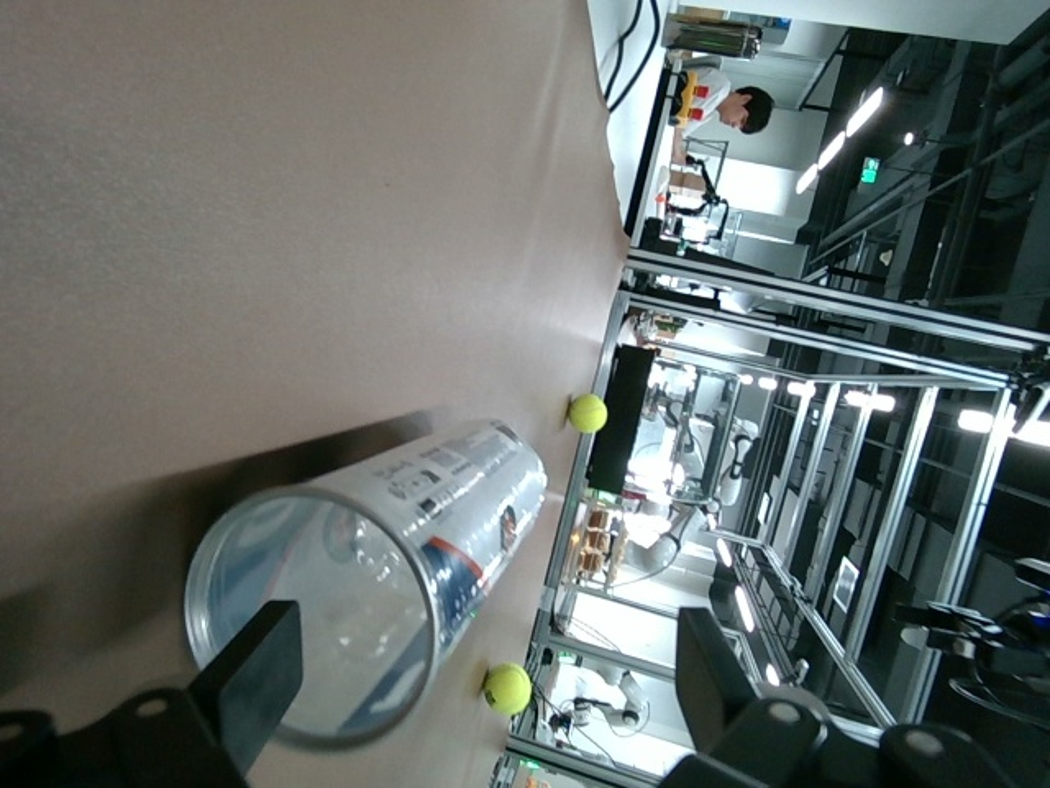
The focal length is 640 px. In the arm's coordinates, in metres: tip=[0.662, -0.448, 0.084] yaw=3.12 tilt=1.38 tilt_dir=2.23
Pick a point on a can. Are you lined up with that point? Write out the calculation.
Can: pixel (424, 516)
Going straight down, the gripper lands at: (206, 556)
Error right in the picture ≈ 0.031 m
Error up in the picture ≈ -0.007 m (measured in the arm's xy plane; from this camera angle, the point appears above the landing spot)
Picture right, in the arm's axes = (cos(yaw), sin(yaw)) = (cos(3.12), sin(3.12)) = (-1.000, 0.022)
Picture up, in the arm's axes = (-sin(yaw), cos(yaw)) = (-0.022, -1.000)
Move = error right * picture right + error up * picture up = 0.031 * (-1.000, 0.022) + (-0.007) * (-0.022, -1.000) = (-0.031, 0.008) m
Target = tip + move = (0.662, -0.448) + (-0.031, 0.008) = (0.631, -0.440) m
Length of the move = sqrt((-0.031)^2 + 0.008^2) = 0.032 m
Lined up (within 0.02 m)? 0.032 >= 0.02, so no
